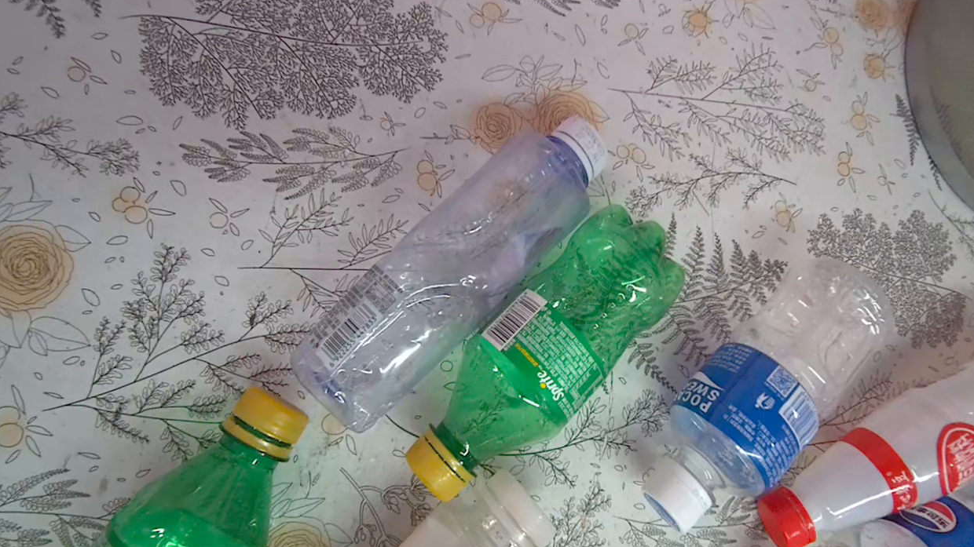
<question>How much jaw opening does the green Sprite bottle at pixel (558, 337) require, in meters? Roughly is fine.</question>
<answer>Best guess: 0.06 meters.</answer>
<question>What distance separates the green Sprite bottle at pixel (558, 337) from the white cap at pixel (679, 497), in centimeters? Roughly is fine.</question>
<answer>Straight line: 10 centimeters.</answer>
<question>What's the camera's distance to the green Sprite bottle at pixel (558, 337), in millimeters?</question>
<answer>242 millimeters from the camera.</answer>
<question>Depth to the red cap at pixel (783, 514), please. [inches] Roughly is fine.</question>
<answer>Close to 12 inches.</answer>
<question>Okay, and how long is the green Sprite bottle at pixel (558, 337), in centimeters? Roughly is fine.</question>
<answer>I'd say 16 centimeters.</answer>
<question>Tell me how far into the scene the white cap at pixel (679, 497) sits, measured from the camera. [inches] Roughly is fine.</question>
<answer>It's roughly 10 inches from the lens.</answer>
